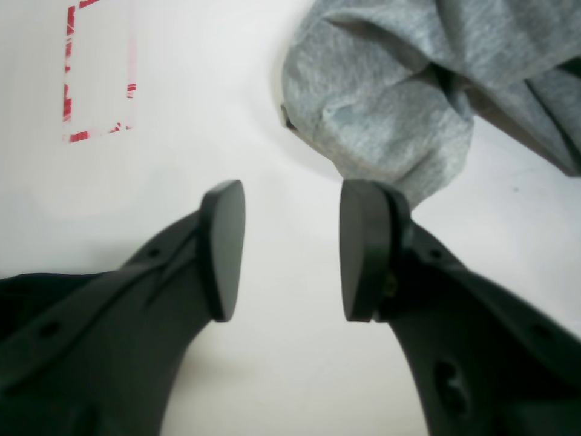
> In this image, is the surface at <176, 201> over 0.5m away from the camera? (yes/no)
No
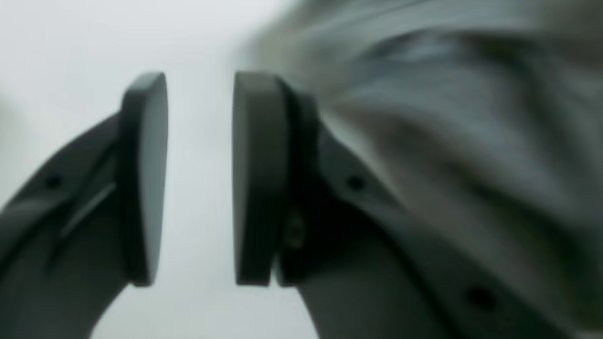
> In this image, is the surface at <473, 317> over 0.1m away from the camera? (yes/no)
No
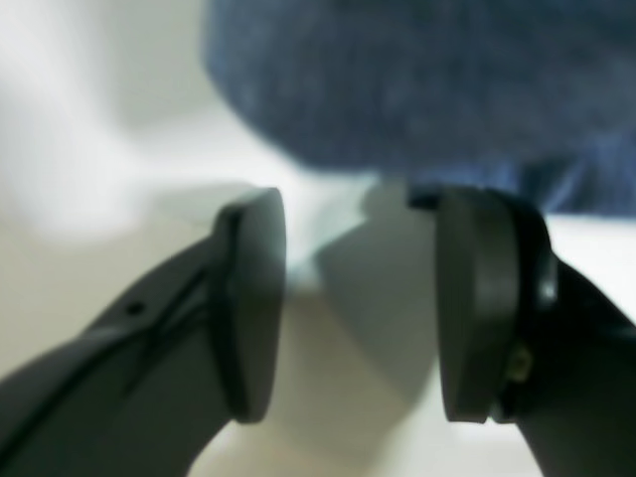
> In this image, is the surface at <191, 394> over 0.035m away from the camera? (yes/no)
Yes
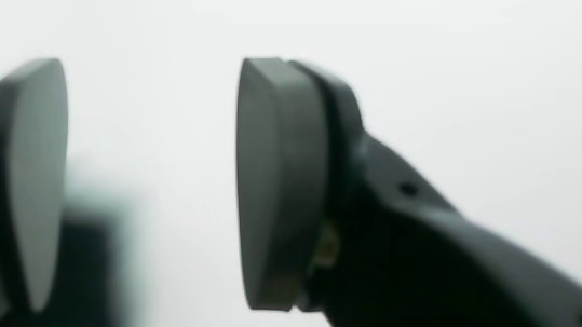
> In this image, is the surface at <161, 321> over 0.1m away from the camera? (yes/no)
Yes
